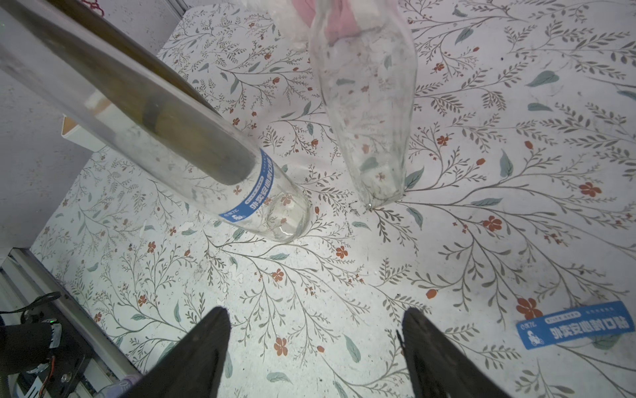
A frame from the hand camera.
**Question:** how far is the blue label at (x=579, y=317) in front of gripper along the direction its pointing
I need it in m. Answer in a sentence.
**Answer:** That'd be 0.068 m.

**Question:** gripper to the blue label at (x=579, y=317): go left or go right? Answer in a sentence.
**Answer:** Pretty sure it's right.

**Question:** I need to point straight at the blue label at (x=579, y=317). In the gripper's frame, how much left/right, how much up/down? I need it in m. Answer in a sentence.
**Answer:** The gripper should go 0.229 m right and 0.088 m down.

